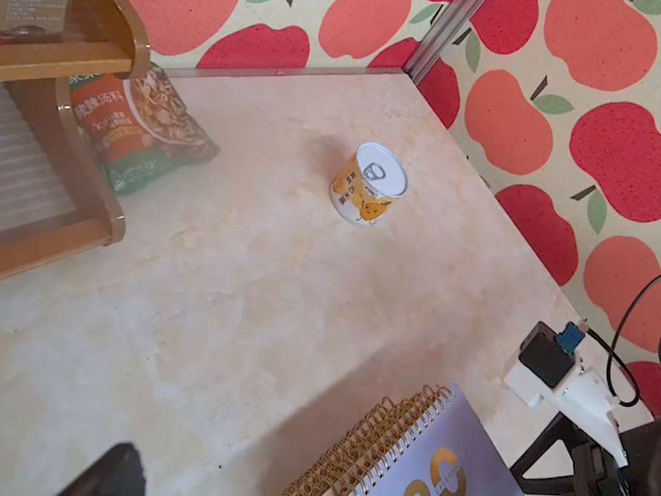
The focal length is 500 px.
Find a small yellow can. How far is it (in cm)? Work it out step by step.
Location: (371, 184)
Edge pixels: (339, 212), (395, 156)
Span in the image = √((395 − 339)² + (212 − 156)²) = 79 px
Real span ≈ 9.3 cm
Depth = focal length × real span ÷ span in the image = 500 × 9.3 ÷ 79 = 58.9 cm
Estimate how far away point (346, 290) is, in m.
0.53
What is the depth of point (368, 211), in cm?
58.1
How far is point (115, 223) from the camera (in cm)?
38.4
